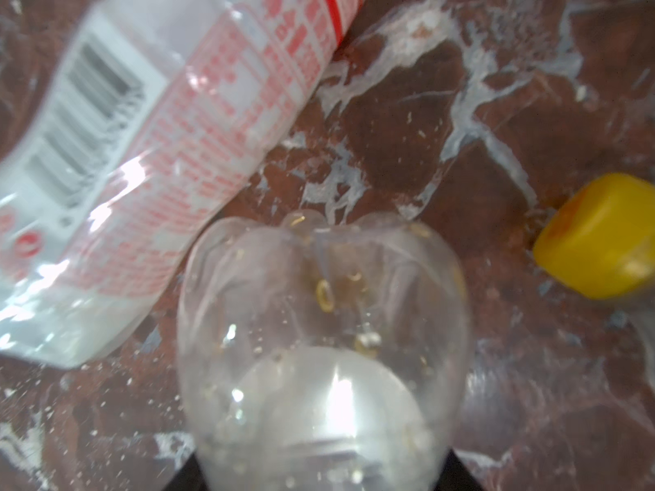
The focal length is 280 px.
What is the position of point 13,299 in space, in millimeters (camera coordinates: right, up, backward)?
(-83, -13, -70)

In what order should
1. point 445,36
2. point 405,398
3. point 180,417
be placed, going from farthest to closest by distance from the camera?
point 180,417 > point 445,36 > point 405,398

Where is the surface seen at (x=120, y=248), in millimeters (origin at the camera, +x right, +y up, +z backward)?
(-56, -1, -73)

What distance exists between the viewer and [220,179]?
0.248 feet

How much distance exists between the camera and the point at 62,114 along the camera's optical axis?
0.06 metres

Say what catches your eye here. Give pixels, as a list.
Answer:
- clear bottle (319, 332)

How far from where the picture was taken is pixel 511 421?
107mm

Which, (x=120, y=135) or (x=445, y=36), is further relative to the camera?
(x=445, y=36)

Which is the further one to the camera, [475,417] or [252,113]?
[475,417]

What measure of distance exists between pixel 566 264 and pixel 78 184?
0.414 feet

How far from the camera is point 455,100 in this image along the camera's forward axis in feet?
0.32

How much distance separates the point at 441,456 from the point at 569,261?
0.06 metres

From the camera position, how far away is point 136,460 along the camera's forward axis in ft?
0.50

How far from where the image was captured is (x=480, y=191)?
99 millimetres

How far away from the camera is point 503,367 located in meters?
0.10

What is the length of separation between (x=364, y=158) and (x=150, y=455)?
185 millimetres

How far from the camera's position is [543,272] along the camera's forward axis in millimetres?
99
